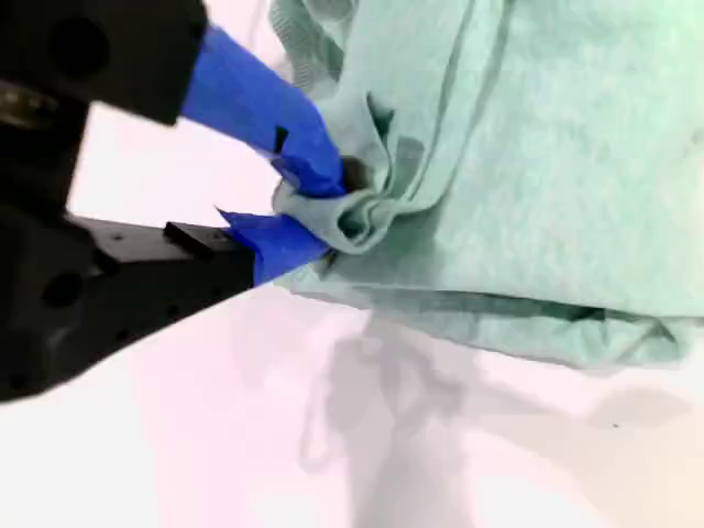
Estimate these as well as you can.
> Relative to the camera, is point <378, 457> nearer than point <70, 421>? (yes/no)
Yes.
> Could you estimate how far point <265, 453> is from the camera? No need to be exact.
Approximately 8 in.
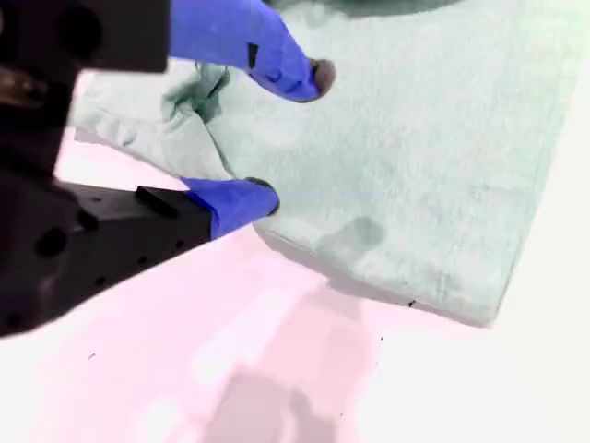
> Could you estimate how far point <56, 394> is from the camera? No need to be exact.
Approximately 9 in.
